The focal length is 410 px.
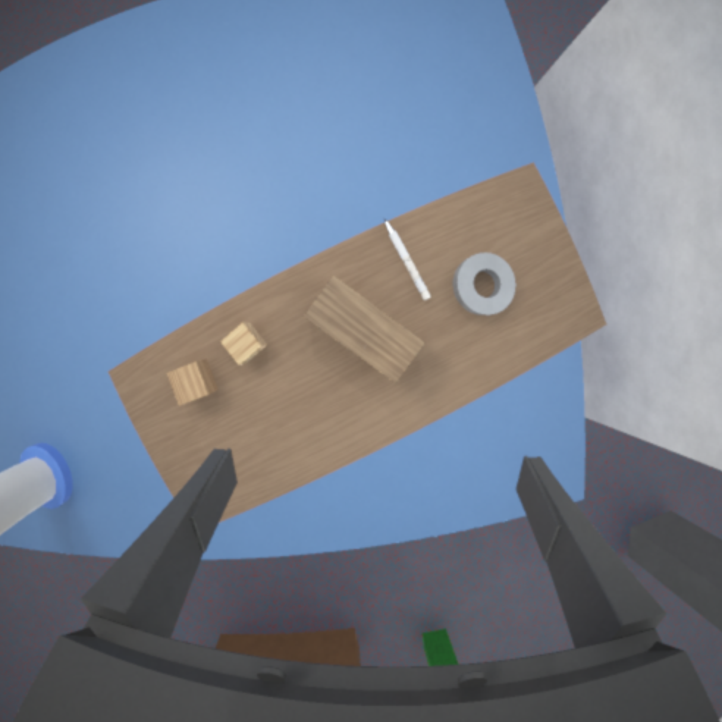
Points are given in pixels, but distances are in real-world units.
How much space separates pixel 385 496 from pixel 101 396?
14.39 inches

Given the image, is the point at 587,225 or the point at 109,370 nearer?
the point at 109,370

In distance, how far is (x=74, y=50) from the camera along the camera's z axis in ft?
1.26

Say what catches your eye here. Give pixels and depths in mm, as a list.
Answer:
- pen (408, 261): 424 mm
- block (364, 329): 376 mm
- cube (244, 344): 402 mm

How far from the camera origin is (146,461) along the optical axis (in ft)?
1.45

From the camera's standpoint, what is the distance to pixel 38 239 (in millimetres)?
411

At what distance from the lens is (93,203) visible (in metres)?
0.41

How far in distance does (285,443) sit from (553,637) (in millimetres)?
1945

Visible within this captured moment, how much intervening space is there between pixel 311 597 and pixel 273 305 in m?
1.43

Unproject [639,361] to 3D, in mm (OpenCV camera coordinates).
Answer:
(515, 3, 634)

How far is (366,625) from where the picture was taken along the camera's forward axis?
1.46m

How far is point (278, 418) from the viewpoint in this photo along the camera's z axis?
0.44 meters

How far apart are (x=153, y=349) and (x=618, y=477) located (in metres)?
1.76

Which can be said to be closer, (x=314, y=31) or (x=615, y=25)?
(x=314, y=31)

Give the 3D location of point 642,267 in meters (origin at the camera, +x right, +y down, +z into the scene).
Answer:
(0.494, -0.164, 0.586)

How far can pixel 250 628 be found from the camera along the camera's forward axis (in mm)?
1441

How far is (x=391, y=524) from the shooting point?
0.46 meters
